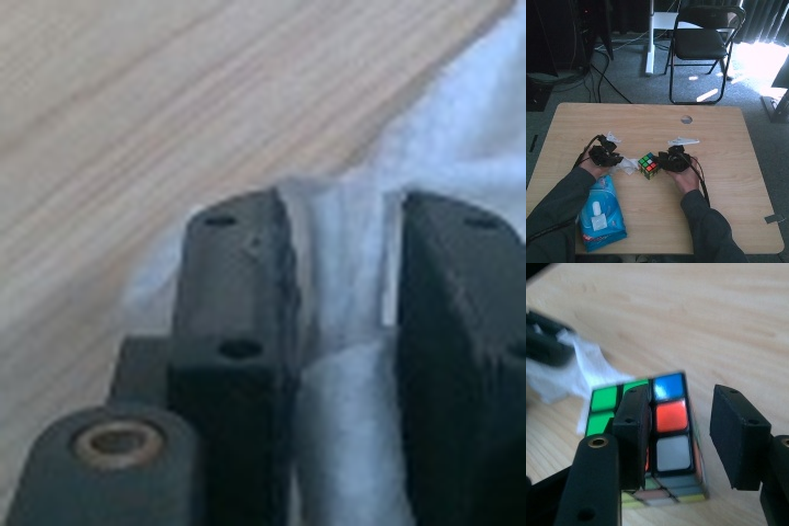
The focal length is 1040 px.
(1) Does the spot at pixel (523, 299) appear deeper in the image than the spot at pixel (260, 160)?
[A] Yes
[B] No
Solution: B
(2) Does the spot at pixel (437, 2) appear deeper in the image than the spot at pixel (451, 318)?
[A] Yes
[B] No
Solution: A
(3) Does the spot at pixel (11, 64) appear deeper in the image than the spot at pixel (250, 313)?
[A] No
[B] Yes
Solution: B
